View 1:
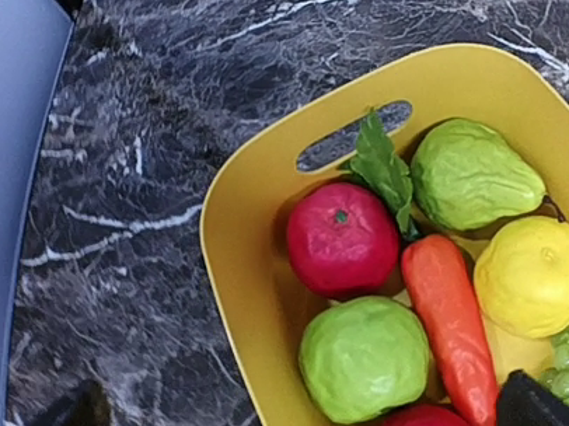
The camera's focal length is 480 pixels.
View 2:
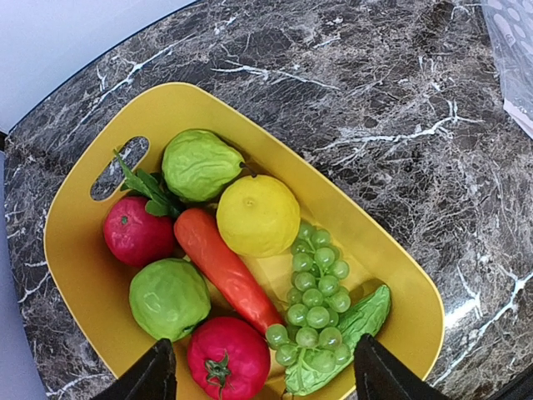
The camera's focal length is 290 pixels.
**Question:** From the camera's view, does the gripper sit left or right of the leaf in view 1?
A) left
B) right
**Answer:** A) left

